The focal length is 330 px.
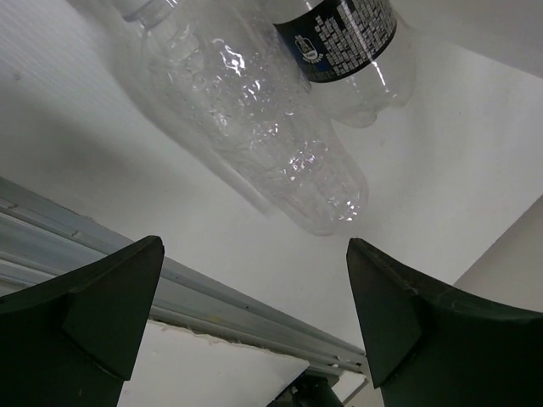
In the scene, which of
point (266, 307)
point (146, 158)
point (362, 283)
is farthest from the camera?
point (266, 307)

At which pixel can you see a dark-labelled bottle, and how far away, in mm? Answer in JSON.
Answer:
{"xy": [339, 38], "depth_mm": 157}

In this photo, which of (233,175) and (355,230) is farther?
(355,230)

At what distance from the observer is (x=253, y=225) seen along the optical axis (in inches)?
11.13

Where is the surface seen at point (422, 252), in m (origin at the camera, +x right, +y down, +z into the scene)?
(0.261, 0.076, 0.549)

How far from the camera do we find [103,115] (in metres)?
0.171

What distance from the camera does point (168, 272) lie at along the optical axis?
0.260 meters

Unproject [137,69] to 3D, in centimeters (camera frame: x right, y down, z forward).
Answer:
(-6.5, -6.9, 16.7)

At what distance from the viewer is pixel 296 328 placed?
450 mm

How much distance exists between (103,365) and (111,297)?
2.0 centimetres

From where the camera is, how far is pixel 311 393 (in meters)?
0.591

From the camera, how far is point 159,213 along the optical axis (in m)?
0.224

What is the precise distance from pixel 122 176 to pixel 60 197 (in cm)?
3.4

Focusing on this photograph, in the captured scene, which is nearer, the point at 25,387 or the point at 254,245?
the point at 25,387

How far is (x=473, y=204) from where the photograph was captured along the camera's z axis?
21.87 inches

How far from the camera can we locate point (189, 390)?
1.230 ft

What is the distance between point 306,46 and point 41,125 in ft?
0.441

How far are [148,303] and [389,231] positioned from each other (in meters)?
0.363
